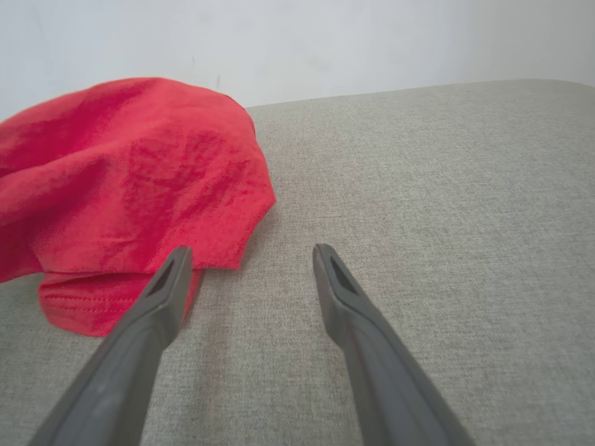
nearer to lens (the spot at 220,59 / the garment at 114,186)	garment at 114,186
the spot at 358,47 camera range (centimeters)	52
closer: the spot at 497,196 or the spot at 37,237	spot at 37,237
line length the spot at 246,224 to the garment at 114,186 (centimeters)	6
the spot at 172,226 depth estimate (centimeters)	15
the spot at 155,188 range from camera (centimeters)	14
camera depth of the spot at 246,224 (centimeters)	15
